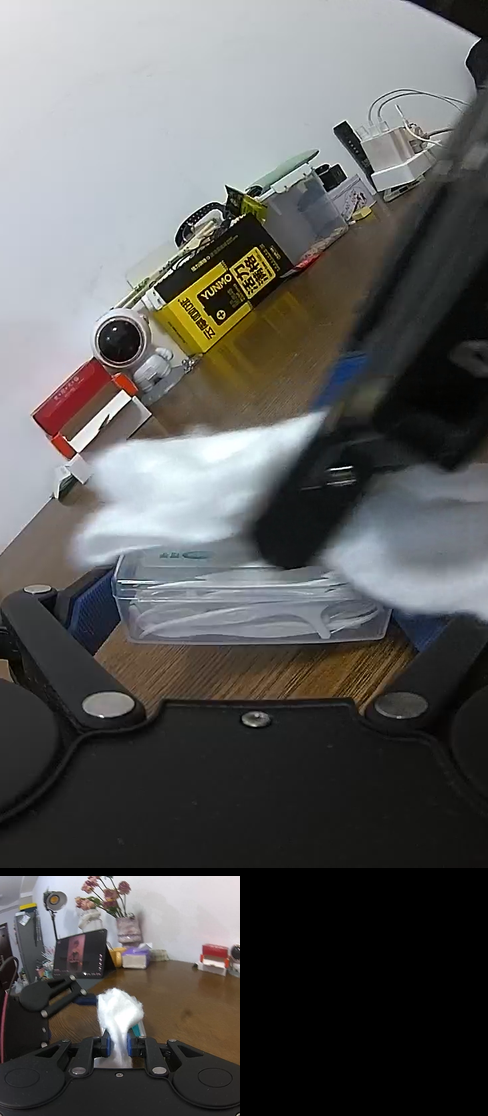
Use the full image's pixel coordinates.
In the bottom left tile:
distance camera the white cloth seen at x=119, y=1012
0.129 m
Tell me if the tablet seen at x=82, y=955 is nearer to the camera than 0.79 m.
Yep
